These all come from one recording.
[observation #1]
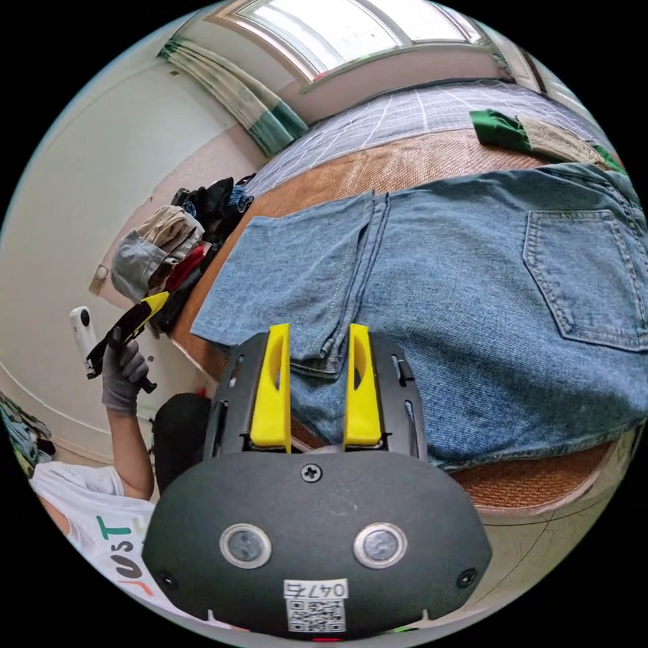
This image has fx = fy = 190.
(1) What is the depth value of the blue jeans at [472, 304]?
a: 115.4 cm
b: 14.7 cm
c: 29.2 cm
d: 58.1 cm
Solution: b: 14.7 cm
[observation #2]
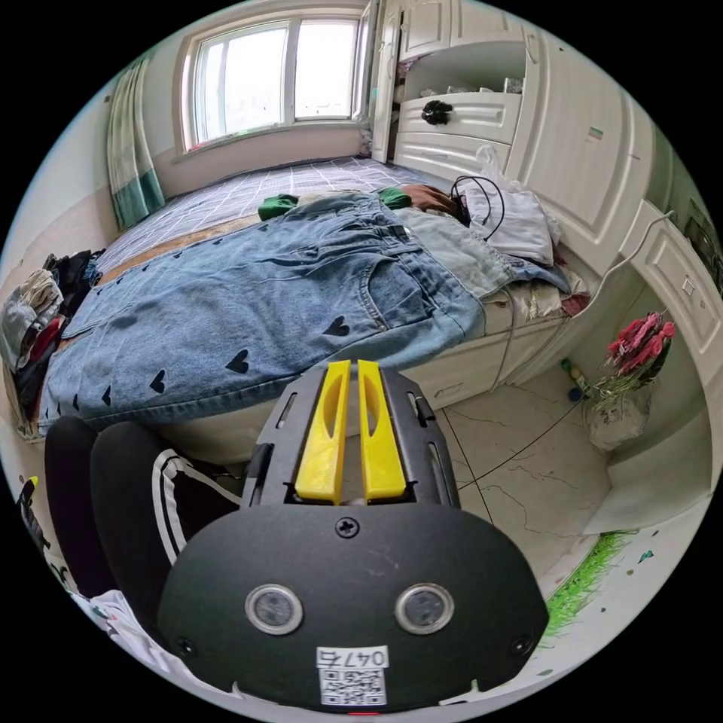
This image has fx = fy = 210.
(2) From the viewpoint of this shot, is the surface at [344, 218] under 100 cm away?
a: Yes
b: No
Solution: a: Yes
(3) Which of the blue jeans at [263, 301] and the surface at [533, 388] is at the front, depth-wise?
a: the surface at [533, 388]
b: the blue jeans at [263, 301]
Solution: b: the blue jeans at [263, 301]
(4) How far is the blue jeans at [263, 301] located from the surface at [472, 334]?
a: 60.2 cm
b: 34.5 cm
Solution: b: 34.5 cm
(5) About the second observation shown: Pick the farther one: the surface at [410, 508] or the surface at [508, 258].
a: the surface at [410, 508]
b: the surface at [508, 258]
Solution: b: the surface at [508, 258]
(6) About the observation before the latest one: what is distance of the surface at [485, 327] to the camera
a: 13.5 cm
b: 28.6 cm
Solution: a: 13.5 cm
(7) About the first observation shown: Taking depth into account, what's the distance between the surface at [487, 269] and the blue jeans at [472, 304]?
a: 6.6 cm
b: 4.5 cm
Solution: b: 4.5 cm
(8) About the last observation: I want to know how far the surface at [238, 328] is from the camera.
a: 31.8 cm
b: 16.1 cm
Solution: a: 31.8 cm
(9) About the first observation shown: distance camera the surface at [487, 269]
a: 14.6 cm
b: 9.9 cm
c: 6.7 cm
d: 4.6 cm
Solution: a: 14.6 cm
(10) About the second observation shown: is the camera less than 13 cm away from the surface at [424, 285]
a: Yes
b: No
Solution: b: No
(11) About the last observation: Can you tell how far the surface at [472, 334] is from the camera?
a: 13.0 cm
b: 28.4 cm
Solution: b: 28.4 cm
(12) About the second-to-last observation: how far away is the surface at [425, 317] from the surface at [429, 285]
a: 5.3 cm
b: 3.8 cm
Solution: b: 3.8 cm
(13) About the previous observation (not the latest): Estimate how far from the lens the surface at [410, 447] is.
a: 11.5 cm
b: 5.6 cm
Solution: b: 5.6 cm
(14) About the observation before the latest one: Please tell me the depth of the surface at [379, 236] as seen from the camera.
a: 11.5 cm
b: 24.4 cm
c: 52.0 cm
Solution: b: 24.4 cm
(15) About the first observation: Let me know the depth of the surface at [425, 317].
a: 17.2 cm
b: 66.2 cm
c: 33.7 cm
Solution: a: 17.2 cm
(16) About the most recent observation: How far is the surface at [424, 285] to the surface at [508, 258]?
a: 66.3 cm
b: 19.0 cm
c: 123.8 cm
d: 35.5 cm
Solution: d: 35.5 cm
